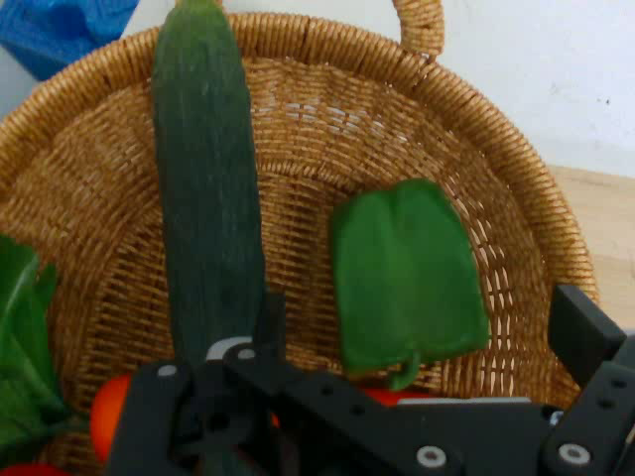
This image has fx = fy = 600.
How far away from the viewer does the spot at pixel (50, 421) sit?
263 millimeters

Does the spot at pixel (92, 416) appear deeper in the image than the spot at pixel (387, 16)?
no

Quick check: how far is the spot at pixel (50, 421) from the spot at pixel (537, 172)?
233 millimeters

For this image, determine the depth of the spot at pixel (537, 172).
247 millimeters

